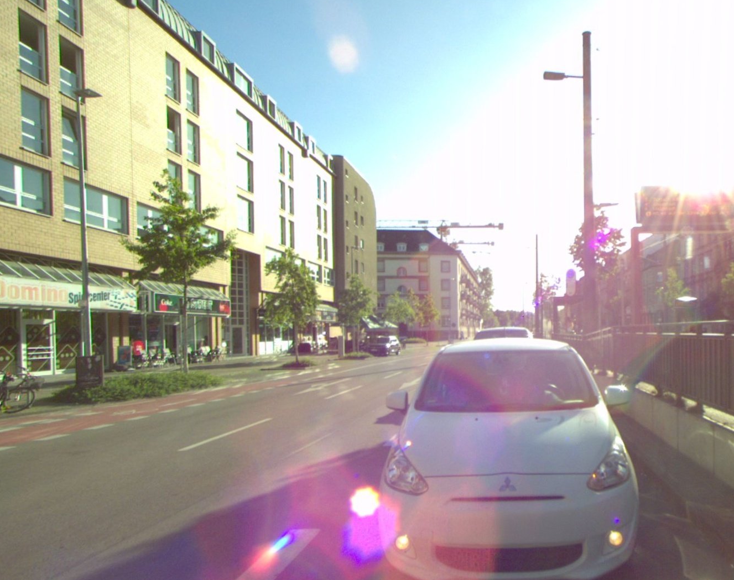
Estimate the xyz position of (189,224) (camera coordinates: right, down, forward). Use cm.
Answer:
(-578, -221, 2057)

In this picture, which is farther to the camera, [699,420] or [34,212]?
[34,212]

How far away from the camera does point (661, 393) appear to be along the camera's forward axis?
5.50m

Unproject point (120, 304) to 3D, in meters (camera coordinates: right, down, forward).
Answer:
(-10.04, 0.85, 25.72)

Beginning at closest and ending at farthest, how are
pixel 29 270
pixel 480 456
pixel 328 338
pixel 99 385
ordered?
pixel 480 456
pixel 99 385
pixel 29 270
pixel 328 338

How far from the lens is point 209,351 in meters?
33.4

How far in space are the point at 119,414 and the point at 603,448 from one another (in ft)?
44.6

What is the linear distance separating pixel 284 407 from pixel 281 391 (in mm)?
4585

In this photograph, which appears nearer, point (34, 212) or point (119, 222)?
point (34, 212)

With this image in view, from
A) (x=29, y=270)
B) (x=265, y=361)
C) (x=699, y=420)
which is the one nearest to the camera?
(x=699, y=420)

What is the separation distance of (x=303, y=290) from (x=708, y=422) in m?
25.8

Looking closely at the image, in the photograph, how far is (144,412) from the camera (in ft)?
46.9

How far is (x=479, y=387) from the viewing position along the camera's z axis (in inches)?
186

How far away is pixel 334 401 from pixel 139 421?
4.10m

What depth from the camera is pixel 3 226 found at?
2178 centimetres

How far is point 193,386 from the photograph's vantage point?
19.2m

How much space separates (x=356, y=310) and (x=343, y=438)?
29.1 metres

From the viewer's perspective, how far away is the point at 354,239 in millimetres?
57685

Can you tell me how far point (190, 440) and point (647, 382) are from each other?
25.2ft

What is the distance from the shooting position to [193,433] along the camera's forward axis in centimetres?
1034

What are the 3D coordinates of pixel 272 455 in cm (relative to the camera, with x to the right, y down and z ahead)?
(-125, 242, 776)

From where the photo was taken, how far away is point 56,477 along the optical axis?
768cm

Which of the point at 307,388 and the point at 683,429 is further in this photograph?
the point at 307,388
